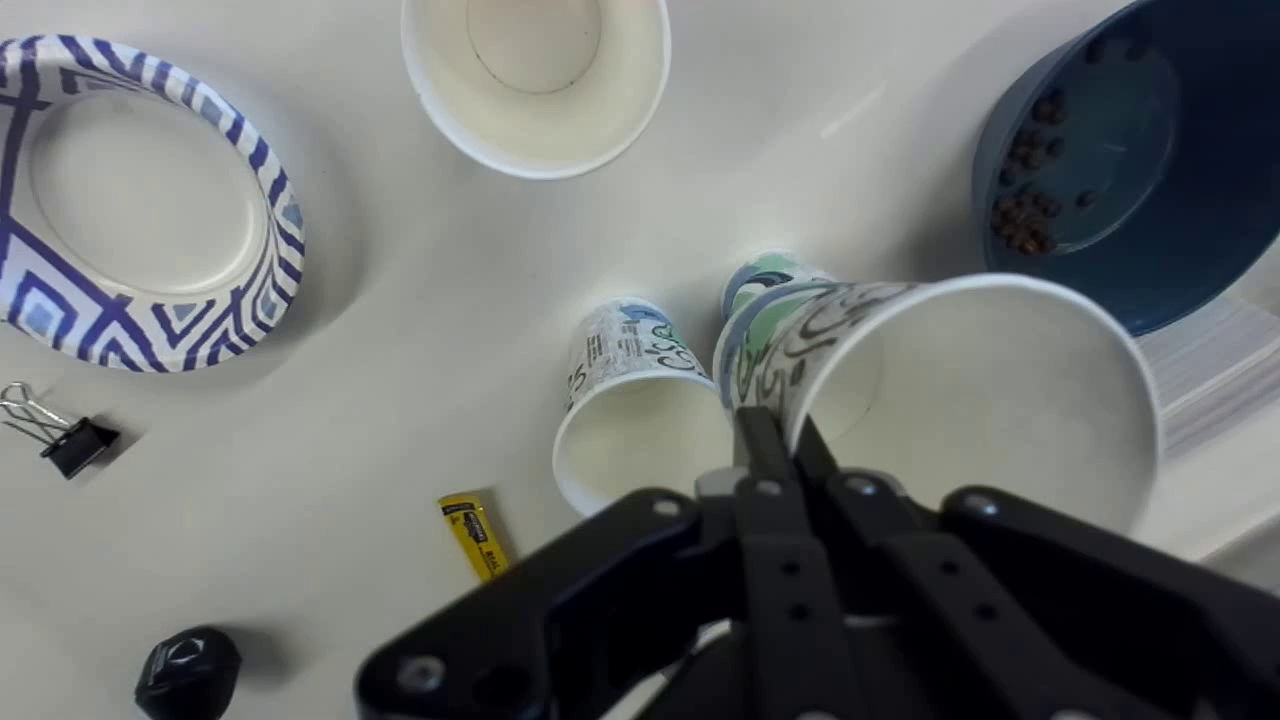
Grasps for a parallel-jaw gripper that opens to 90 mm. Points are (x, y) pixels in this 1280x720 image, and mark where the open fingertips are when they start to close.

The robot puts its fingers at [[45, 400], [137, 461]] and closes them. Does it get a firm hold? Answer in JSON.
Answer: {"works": true}

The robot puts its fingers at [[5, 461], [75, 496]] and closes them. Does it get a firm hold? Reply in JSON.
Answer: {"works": false, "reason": "misses"}

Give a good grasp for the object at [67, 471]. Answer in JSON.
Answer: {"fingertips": [[45, 418], [117, 463]]}

